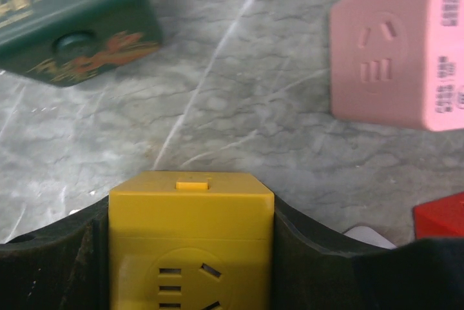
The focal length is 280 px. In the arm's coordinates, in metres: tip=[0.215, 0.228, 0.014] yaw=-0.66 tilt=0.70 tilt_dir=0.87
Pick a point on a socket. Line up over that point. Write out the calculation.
Socket: pixel (190, 239)
Where the gripper would land: (196, 188)
Gap right in the image ≈ 0.000 m
Gap up in the image ≈ 0.001 m
Image right, in the arm's axes = (cos(yaw), sin(yaw)) = (cos(-0.66), sin(-0.66)) = (0.790, -0.613)
Image up, in the arm's axes = (-sin(yaw), cos(yaw)) = (0.613, 0.790)
Move = gap right × image right + gap up × image up = 0.000 × (0.790, -0.613) + 0.001 × (0.613, 0.790) = (0.001, 0.001) m
New position = tip + move = (0.215, 0.228) + (0.001, 0.001) = (0.216, 0.229) m
Length of the move = √(0.001² + 0.001²) = 0.001 m
Lined up to begin with (within 0.02 m)? 0.001 < 0.02, so yes
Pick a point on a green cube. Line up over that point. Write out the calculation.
Green cube: pixel (57, 29)
Where the gripper would land: (196, 188)
Gap right in the image ≈ -0.040 m
Gap up in the image ≈ 0.066 m
Image right, in the arm's axes = (cos(yaw), sin(yaw)) = (cos(-0.66), sin(-0.66)) = (0.790, -0.613)
Image up, in the arm's axes = (-sin(yaw), cos(yaw)) = (0.613, 0.790)
Move = gap right × image right + gap up × image up = -0.040 × (0.790, -0.613) + 0.066 × (0.613, 0.790) = (0.009, 0.077) m
New position = tip + move = (0.215, 0.228) + (0.009, 0.077) = (0.224, 0.305) m
Length of the move = √(0.009² + 0.077²) = 0.078 m
Lined up to begin with (within 0.02 m)? 0.078 ≥ 0.02, so no
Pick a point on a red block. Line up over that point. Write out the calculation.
Red block: pixel (444, 217)
Where the gripper would land: (196, 188)
Gap right in the image ≈ 0.135 m
Gap up in the image ≈ -0.017 m
Image right, in the arm's axes = (cos(yaw), sin(yaw)) = (cos(-0.66), sin(-0.66)) = (0.790, -0.613)
Image up, in the arm's axes = (-sin(yaw), cos(yaw)) = (0.613, 0.790)
Move = gap right × image right + gap up × image up = 0.135 × (0.790, -0.613) + (-0.017) × (0.613, 0.790) = (0.096, -0.096) m
New position = tip + move = (0.215, 0.228) + (0.096, -0.096) = (0.311, 0.132) m
Length of the move = √(0.096² + (-0.096)²) = 0.136 m
Lined up to begin with (within 0.02 m)? 0.136 ≥ 0.02, so no
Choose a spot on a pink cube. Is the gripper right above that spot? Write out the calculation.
Pink cube: pixel (401, 65)
Where the gripper would land: (196, 188)
Gap right in the image ≈ 0.076 m
Gap up in the image ≈ 0.057 m
Image right, in the arm's axes = (cos(yaw), sin(yaw)) = (cos(-0.66), sin(-0.66)) = (0.790, -0.613)
Image up, in the arm's axes = (-sin(yaw), cos(yaw)) = (0.613, 0.790)
Move = gap right × image right + gap up × image up = 0.076 × (0.790, -0.613) + 0.057 × (0.613, 0.790) = (0.095, -0.002) m
New position = tip + move = (0.215, 0.228) + (0.095, -0.002) = (0.310, 0.226) m
Length of the move = √(0.095² + (-0.002)²) = 0.095 m
Lined up (within 0.02 m)? 0.095 ≥ 0.02, so no
